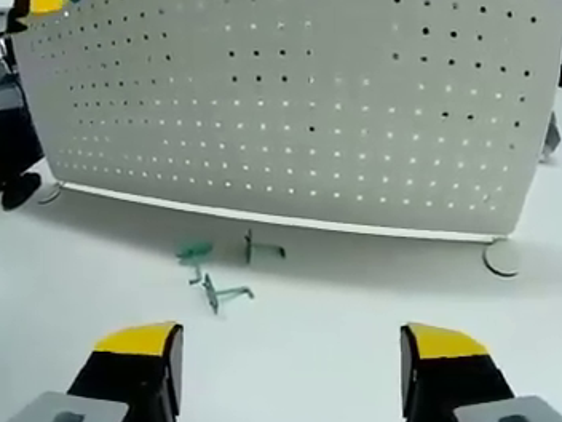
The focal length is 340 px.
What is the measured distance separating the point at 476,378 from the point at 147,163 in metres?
0.430

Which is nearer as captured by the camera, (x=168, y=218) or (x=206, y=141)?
(x=206, y=141)

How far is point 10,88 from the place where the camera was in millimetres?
1979

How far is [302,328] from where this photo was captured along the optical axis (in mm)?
296

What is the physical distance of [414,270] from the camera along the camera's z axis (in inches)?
13.21

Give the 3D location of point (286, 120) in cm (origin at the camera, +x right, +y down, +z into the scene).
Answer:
(0.6, -9.0, 32.8)

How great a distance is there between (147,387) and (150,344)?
0.020m

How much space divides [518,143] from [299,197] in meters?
0.247

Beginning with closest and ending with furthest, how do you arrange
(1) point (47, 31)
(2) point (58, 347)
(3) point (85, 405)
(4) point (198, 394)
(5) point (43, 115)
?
(3) point (85, 405)
(4) point (198, 394)
(2) point (58, 347)
(1) point (47, 31)
(5) point (43, 115)

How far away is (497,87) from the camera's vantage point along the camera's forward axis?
9.67 inches

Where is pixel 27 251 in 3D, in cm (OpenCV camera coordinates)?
(-36.4, 7.2, 38.6)

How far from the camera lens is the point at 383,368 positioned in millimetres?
255

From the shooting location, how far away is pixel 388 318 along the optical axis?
0.964 feet

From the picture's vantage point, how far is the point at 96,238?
0.408 metres

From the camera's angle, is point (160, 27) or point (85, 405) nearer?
point (85, 405)

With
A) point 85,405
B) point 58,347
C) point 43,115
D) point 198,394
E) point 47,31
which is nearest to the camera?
point 85,405

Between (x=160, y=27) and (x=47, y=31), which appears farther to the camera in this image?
(x=47, y=31)

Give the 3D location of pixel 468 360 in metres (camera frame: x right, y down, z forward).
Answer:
(0.051, 0.043, 0.076)

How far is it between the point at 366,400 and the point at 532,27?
344 mm

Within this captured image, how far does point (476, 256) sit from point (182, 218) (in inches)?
14.41

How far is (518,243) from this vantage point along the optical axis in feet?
1.109

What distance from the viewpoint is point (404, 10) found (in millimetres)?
232

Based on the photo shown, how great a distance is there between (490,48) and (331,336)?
29.2 cm
